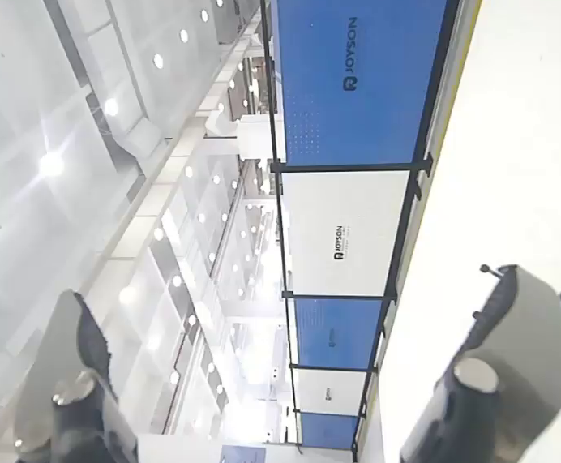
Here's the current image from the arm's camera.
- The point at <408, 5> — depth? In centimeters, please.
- About 149.1 centimeters.
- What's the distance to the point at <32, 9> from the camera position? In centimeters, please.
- About 350.9 centimeters.
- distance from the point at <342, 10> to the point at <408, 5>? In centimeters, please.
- About 25.8 centimeters.
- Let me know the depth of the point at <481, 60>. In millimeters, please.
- About 374 millimeters.
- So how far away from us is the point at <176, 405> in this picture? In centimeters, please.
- About 509.5 centimeters.
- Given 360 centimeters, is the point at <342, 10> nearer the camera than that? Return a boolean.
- True
